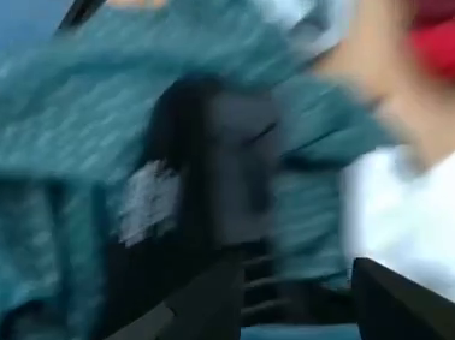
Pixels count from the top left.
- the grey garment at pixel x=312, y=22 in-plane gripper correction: right: 2.0 centimetres, up: 8.2 centimetres
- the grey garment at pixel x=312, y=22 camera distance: 22.4 centimetres
